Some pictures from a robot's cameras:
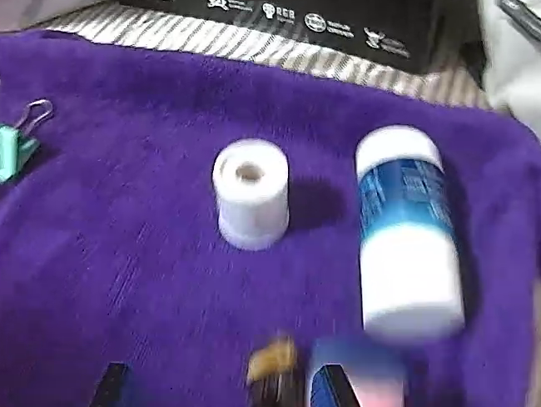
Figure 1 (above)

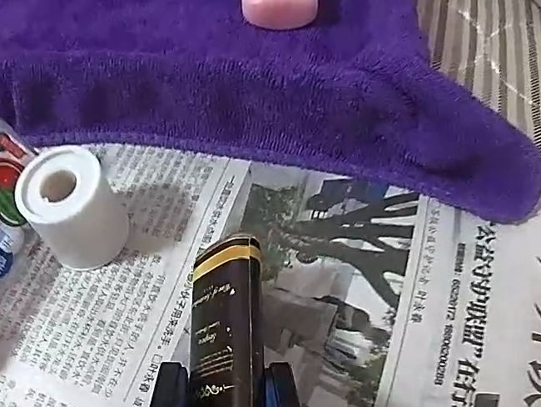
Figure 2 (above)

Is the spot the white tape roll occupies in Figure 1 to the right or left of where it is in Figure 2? right
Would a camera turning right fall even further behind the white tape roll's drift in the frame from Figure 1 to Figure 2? yes
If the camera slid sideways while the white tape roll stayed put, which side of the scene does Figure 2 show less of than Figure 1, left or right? left
